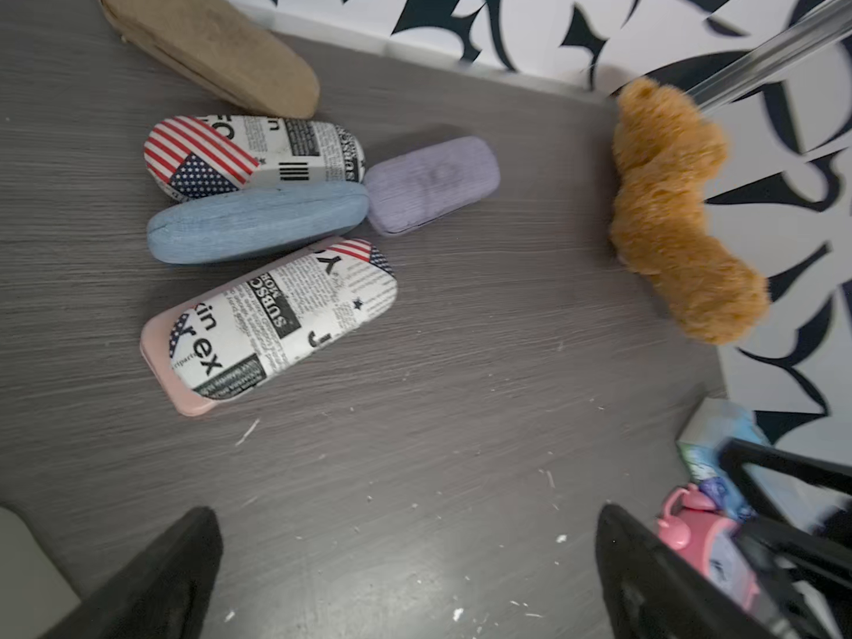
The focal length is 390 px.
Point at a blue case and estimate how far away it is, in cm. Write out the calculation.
Position in the image: (257, 220)
Edge pixels: (148, 239), (368, 203)
Span in pixels = √((368 - 148)² + (239 - 203)²) = 223 px
Actual span ≈ 15.4 cm
Depth = focal length × actual span / span in pixels = 390 × 15.4 / 223 = 26.9 cm
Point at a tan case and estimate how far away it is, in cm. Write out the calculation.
Position in the image: (164, 11)
Edge pixels: (187, 77), (232, 6)
Span in pixels = √((232 - 187)² + (77 - 6)²) = 84 px
Actual span ≈ 6.4 cm
Depth = focal length × actual span / span in pixels = 390 × 6.4 / 84 = 29.7 cm
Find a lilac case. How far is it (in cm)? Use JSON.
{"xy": [443, 176], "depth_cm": 37.0}
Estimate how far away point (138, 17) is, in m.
0.272
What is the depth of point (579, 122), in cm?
54.2
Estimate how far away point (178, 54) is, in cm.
28.6
